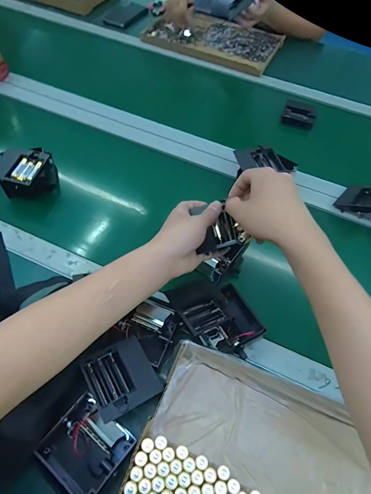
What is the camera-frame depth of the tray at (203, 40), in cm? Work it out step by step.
Edge pixels: (151, 24), (273, 57)
Physical size across the view ≈ 39.8 cm
Size in the image = √((273 - 151)² + (57 - 24)²) = 126 px
Focal length ≈ 320 px
Depth = focal length × physical size / size in the image = 320 × 39.8 / 126 = 101.1 cm
